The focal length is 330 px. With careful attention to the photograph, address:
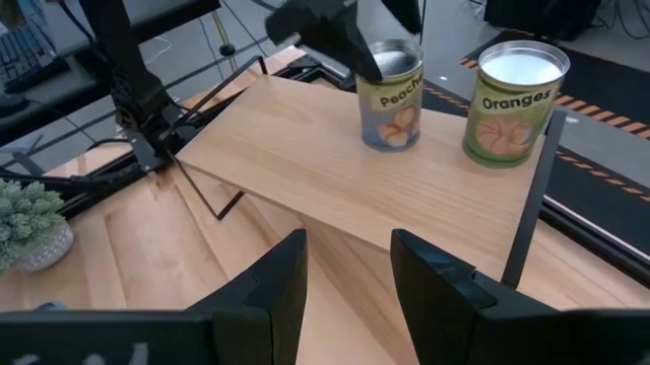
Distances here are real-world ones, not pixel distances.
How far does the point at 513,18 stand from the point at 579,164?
124.5 cm

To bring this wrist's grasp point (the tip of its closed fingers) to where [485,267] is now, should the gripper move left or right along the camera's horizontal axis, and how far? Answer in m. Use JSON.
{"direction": "right", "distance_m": 0.125}

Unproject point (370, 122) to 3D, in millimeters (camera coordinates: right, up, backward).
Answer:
(50, 66, -352)

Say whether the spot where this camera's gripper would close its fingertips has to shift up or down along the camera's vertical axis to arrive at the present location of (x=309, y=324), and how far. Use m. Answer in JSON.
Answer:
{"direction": "down", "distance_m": 0.159}

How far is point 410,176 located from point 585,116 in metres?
1.82

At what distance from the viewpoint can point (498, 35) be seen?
2.27 meters

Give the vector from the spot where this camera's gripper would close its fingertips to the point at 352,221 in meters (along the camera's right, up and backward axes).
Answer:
(0.019, -0.018, -0.215)

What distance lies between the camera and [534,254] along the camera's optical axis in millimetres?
420

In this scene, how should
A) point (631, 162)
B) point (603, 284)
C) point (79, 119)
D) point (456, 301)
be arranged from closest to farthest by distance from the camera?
1. point (456, 301)
2. point (603, 284)
3. point (79, 119)
4. point (631, 162)

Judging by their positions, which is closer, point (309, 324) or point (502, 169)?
point (502, 169)

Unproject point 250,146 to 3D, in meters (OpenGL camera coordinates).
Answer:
(-0.093, 0.048, -0.422)

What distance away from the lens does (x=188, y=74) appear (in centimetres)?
258.4

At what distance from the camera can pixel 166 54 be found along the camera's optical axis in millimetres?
2952

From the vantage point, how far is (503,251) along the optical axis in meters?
0.28

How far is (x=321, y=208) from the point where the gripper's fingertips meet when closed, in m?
0.23

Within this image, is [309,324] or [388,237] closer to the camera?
[388,237]

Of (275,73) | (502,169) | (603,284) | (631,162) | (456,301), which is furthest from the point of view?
(631,162)

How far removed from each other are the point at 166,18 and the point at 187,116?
0.40 meters

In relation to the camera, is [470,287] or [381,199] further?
[381,199]

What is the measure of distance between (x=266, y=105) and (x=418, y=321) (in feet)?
1.41

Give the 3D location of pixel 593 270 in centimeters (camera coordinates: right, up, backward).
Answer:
(32.9, -10.5, -39.6)

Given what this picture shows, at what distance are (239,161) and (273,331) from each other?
14.32 inches

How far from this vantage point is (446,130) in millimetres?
378

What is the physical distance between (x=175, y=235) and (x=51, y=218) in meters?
0.18

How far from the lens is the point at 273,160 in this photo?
0.40 meters

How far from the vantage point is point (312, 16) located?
228mm

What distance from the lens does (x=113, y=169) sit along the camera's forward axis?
655 mm
